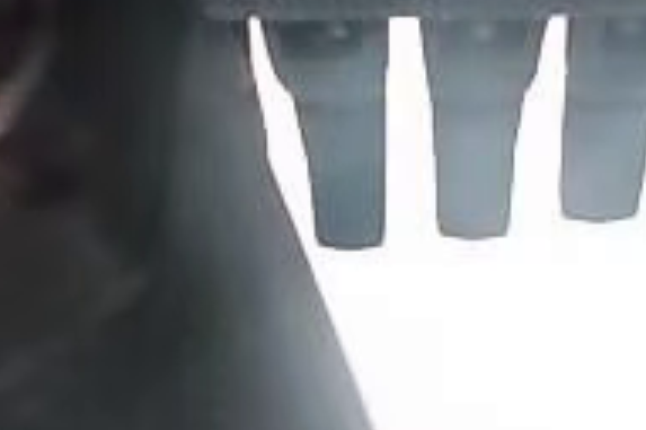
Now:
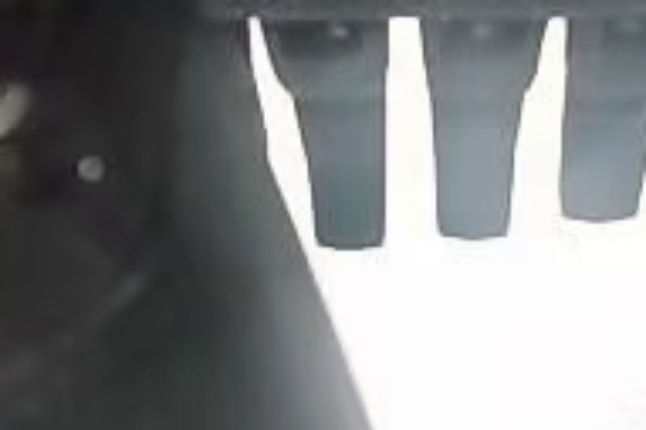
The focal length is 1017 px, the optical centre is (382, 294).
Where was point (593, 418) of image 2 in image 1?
out of view
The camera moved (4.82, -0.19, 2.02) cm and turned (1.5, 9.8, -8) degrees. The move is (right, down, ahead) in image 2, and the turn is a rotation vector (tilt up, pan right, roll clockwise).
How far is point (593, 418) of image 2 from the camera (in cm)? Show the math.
In image 1: out of view, so can't triangulate
Estimated depth ≈ 66.3 cm
